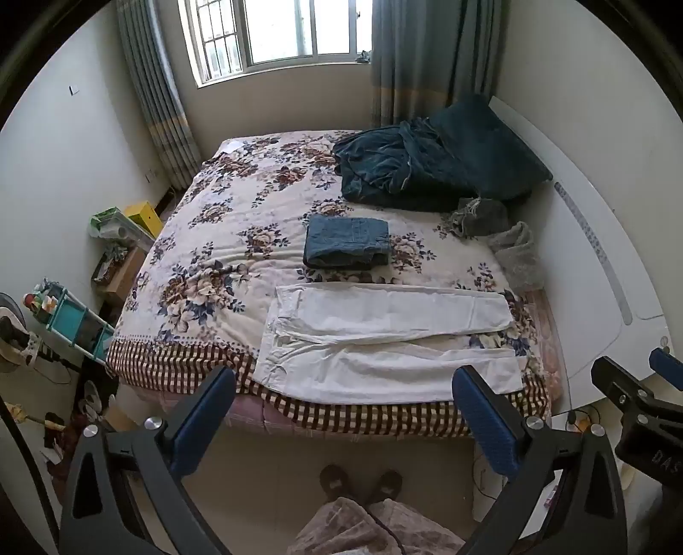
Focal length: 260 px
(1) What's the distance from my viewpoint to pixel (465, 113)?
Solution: 110.6 cm
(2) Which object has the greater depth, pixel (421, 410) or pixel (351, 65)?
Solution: pixel (351, 65)
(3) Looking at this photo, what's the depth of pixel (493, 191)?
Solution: 94.3 cm
